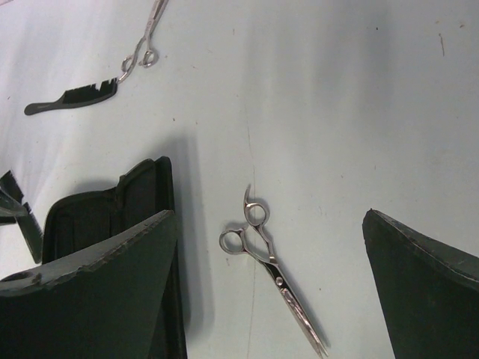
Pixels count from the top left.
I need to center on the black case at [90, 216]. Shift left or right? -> Left.
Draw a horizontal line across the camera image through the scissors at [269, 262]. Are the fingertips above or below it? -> Above.
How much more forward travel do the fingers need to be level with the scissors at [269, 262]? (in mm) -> Around 50 mm.
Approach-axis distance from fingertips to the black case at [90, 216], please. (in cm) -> Around 13.4 cm.
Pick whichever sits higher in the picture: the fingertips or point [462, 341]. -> The fingertips.
